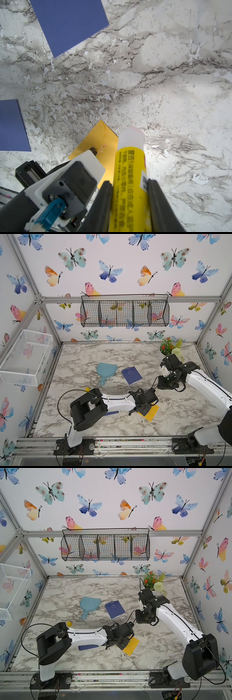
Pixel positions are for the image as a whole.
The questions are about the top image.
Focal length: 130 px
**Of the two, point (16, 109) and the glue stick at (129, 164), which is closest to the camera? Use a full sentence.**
Looking at point (16, 109) and the glue stick at (129, 164), what sits nearer the lens is the glue stick at (129, 164).

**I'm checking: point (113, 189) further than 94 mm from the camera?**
No

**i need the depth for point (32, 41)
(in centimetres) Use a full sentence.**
The estimated depth of point (32, 41) from the camera is 24.1 cm.

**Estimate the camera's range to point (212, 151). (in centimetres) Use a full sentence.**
From the viewpoint of this photo, point (212, 151) is 19.0 cm away.

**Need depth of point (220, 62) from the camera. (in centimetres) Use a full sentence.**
In camera coordinates, point (220, 62) has a depth of 16.3 cm.

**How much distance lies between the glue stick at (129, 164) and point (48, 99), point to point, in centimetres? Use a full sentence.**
distance from the glue stick at (129, 164) to point (48, 99) is roughly 23.4 cm

